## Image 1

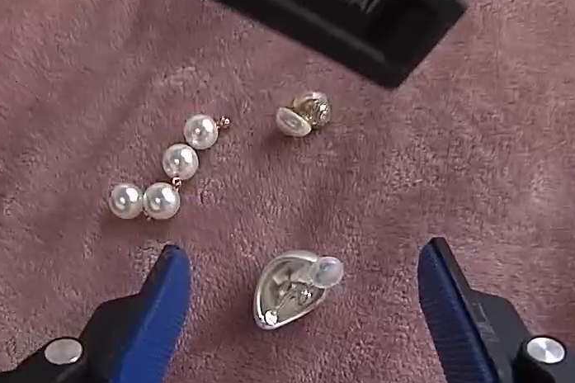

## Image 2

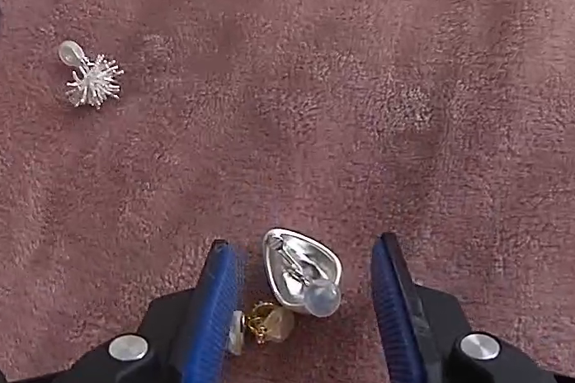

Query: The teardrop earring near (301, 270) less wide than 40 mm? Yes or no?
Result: yes
